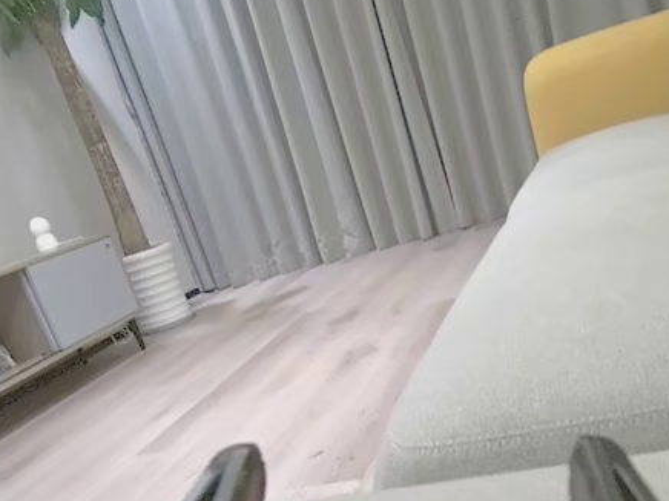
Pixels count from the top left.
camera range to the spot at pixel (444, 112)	3.81 m.
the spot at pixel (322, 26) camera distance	3.91 m.
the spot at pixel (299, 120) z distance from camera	4.04 m.
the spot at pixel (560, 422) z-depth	0.57 m.
